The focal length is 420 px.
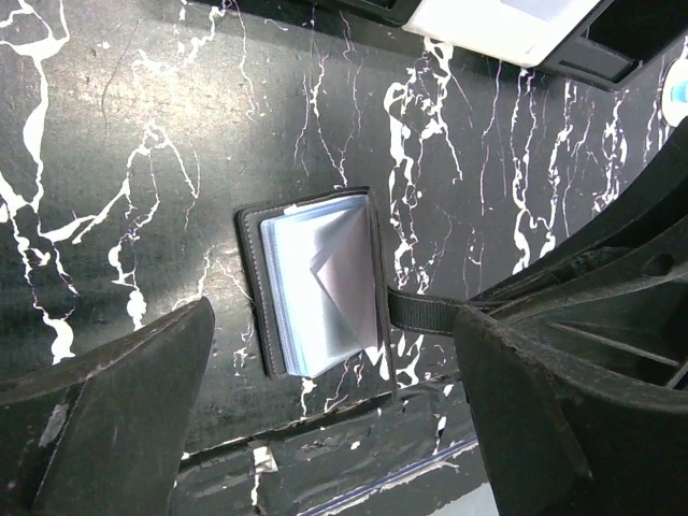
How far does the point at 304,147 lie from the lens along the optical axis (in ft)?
0.783

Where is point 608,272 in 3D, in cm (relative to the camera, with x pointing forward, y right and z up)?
(15.3, 10.0, -0.4)

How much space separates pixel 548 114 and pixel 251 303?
11.73 inches

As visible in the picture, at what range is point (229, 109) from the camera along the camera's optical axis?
212 millimetres

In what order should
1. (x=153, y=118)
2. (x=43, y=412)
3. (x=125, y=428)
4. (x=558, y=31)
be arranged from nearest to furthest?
(x=43, y=412) → (x=125, y=428) → (x=153, y=118) → (x=558, y=31)

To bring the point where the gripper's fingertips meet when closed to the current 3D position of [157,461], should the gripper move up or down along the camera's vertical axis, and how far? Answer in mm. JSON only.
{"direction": "down", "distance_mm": 31}

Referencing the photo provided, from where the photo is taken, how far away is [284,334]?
24.3cm

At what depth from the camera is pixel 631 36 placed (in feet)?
1.073

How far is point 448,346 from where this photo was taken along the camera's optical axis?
338 mm

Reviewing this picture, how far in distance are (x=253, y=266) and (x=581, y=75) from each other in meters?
0.289

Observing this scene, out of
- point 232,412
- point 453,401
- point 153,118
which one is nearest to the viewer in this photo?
point 153,118

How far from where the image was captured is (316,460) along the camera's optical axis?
0.288 metres

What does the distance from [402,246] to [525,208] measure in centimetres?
14.0

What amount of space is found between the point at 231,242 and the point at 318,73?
106mm

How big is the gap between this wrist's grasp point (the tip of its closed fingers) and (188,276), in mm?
100

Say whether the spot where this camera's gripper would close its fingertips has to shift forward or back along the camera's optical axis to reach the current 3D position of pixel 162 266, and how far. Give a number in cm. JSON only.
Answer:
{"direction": "forward", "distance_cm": 5.9}

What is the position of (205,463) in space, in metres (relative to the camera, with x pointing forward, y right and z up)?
(0.243, -0.076, -0.118)

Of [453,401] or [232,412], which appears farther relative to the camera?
[453,401]

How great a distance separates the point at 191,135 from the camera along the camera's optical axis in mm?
205

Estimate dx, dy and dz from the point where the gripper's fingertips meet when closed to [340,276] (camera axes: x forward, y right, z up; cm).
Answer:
(10.3, 0.4, 0.9)

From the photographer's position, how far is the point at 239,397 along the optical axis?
0.244 metres

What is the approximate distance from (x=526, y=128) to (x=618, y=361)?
0.232 m

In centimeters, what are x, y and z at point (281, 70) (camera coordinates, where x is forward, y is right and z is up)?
(22.3, -2.9, 10.1)

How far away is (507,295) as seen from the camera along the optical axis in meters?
0.182

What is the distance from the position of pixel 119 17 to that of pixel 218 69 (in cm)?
4.6

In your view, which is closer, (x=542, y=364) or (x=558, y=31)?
(x=542, y=364)

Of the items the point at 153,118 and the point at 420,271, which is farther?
the point at 420,271
